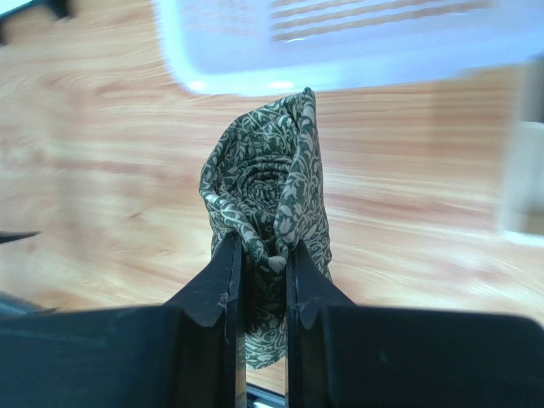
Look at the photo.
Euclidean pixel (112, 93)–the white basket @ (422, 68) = 0.355 m
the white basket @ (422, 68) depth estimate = 0.293 m
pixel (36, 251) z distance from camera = 0.607 m
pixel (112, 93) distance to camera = 0.447 m
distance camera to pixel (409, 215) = 0.327 m
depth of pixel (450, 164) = 0.303 m
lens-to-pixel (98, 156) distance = 0.486 m
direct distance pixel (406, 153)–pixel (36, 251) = 0.602 m
